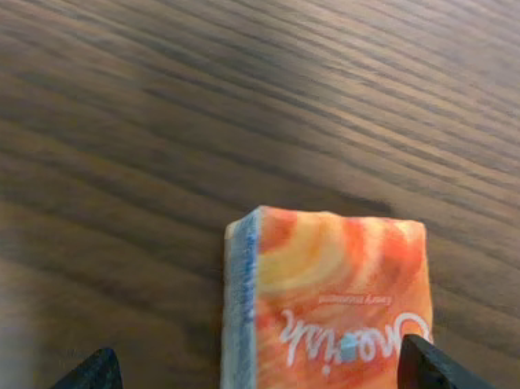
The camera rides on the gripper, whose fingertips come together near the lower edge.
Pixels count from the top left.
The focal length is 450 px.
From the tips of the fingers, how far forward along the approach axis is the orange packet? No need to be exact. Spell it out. Three centimetres.
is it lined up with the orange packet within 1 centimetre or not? No.
